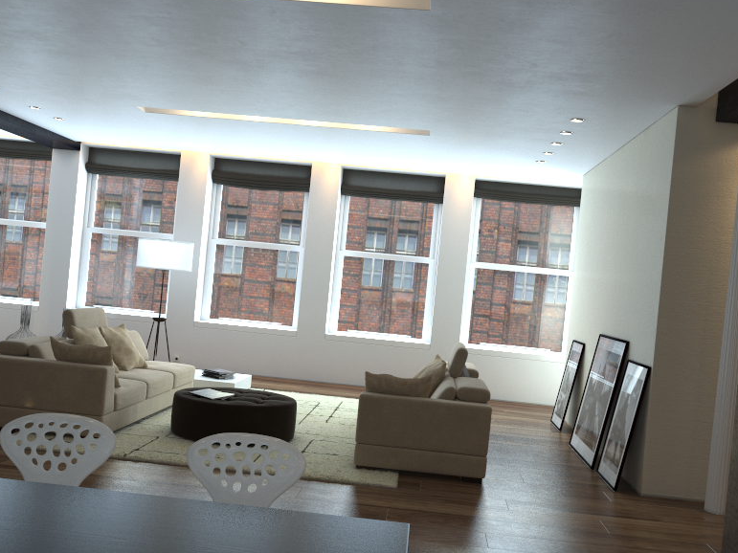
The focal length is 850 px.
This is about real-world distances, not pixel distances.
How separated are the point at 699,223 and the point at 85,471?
16.5ft

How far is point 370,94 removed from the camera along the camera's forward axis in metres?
7.11

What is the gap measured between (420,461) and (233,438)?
347 centimetres

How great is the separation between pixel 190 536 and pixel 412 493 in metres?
3.85

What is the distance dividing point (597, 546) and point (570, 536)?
21 centimetres

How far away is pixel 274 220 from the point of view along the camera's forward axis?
12.1 m

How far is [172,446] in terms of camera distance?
660 centimetres

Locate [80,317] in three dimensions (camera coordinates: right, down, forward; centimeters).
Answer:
(-262, 37, 775)

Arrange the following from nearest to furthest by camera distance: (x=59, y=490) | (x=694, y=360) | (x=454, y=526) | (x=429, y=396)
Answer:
(x=59, y=490), (x=454, y=526), (x=694, y=360), (x=429, y=396)

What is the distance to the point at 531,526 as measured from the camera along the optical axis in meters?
5.28

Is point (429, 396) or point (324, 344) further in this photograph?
point (324, 344)

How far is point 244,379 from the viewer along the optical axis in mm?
9870

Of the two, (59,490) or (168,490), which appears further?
(168,490)

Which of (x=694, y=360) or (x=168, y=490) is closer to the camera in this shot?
(x=168, y=490)

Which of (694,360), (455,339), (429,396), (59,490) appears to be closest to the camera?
(59,490)

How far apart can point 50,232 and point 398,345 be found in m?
5.14

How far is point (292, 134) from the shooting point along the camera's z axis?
9488 mm

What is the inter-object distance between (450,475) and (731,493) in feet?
7.31

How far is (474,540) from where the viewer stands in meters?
4.88

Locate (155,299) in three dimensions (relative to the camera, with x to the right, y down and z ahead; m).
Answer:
(-3.06, 0.34, 12.19)

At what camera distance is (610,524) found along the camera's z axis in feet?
18.1

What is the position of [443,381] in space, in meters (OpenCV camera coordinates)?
(0.63, 0.88, 7.11)

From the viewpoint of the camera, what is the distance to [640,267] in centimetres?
714
